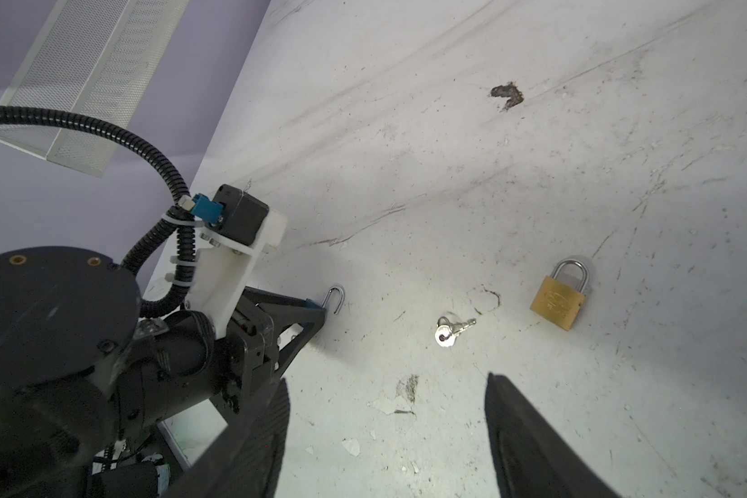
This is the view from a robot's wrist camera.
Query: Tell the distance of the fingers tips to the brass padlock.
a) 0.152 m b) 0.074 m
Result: a
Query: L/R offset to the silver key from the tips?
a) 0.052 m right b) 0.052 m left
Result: a
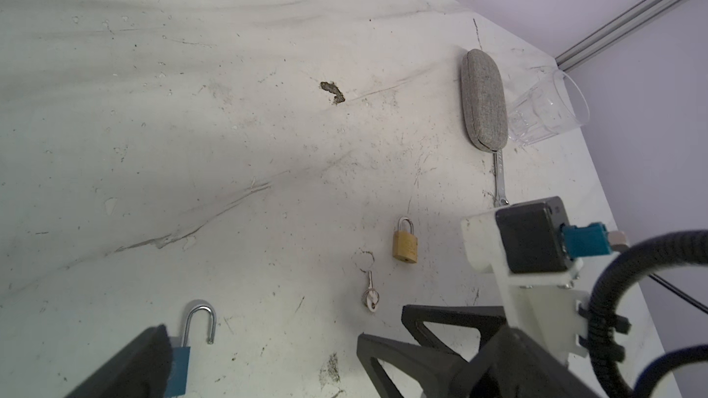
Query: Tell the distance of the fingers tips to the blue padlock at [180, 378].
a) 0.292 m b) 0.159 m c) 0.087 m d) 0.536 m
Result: b
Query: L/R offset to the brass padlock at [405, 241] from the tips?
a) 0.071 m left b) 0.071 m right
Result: b
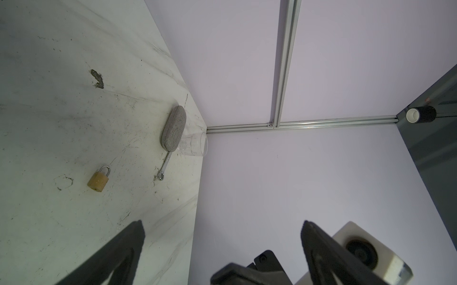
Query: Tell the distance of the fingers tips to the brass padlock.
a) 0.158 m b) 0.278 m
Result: b
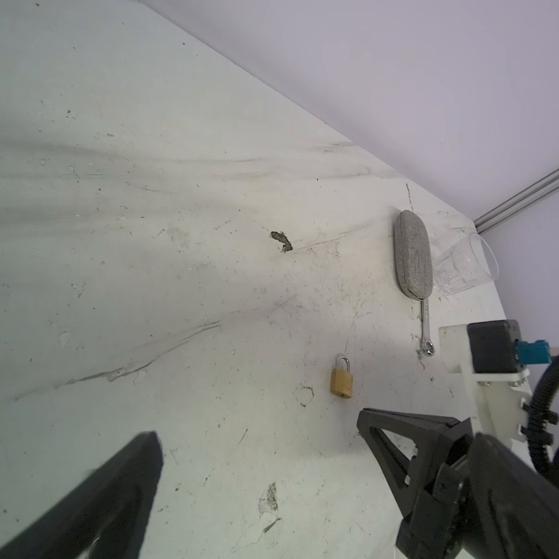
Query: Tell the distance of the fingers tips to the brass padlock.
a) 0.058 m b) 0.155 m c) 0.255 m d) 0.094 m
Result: c
